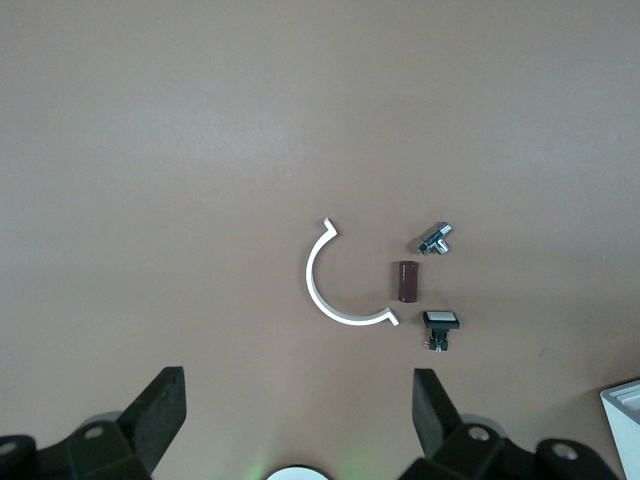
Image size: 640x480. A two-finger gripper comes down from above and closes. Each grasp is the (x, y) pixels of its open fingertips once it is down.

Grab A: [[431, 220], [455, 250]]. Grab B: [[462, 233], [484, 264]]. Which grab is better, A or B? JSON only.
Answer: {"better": "A", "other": "misses"}

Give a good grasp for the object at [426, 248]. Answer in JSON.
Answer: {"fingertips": [[425, 228], [449, 256]]}

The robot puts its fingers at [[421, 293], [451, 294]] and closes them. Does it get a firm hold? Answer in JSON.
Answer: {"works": false, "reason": "misses"}

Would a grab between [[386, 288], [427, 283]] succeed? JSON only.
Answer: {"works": true}

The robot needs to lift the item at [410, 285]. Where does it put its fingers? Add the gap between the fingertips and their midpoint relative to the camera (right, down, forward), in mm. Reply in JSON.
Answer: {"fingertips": [[391, 280], [421, 280]], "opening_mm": 48, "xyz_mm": [132, 57, 614]}

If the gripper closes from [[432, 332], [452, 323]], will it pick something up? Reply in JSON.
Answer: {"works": false, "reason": "too_narrow"}

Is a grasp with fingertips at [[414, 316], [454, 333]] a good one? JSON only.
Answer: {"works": true}

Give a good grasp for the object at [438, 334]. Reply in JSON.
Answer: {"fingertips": [[415, 330], [467, 322]]}

